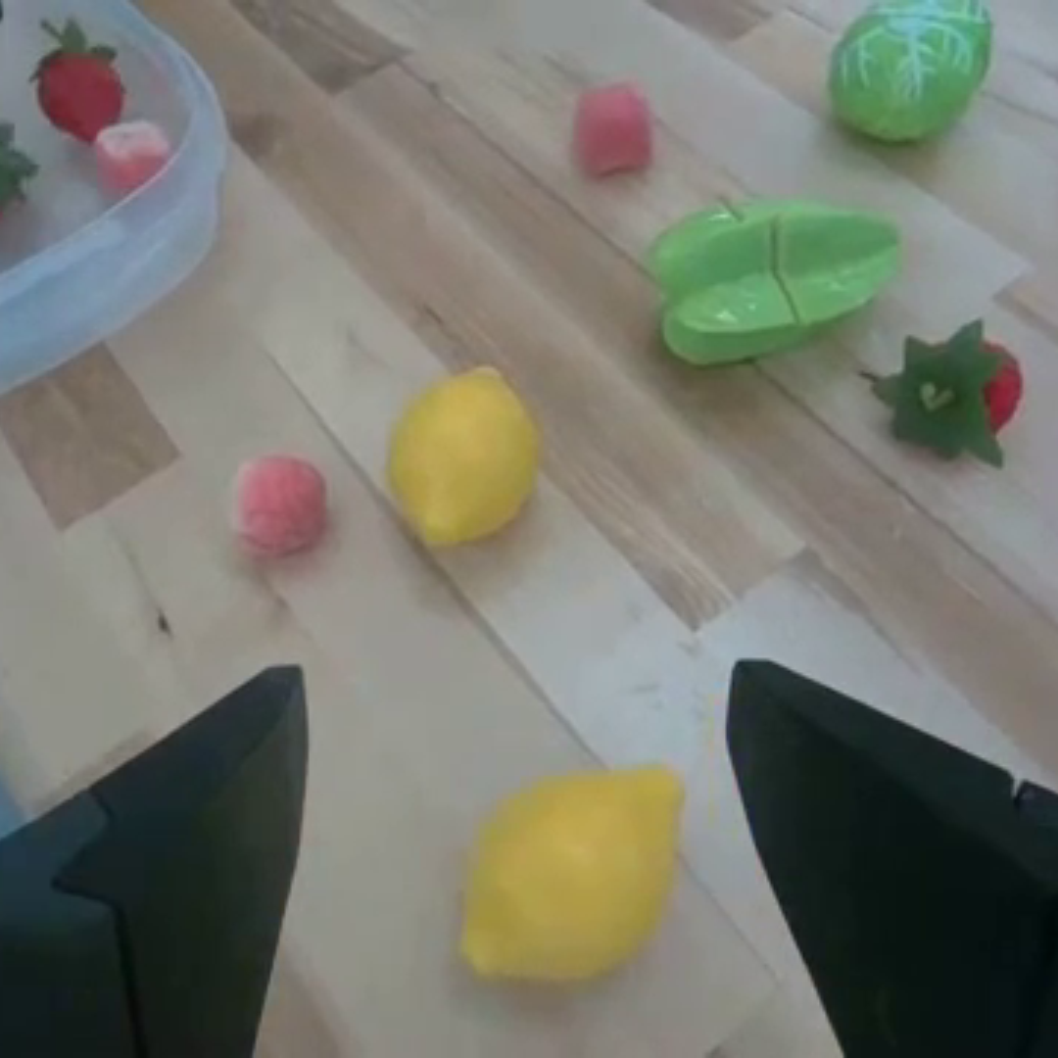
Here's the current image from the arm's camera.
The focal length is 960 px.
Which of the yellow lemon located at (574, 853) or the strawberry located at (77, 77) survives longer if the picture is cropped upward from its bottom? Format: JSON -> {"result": "the strawberry"}
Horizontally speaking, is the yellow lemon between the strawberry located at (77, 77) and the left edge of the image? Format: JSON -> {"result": "no"}
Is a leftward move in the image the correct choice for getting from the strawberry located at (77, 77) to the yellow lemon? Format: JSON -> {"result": "no"}
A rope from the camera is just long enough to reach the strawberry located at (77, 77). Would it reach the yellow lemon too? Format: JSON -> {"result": "yes"}
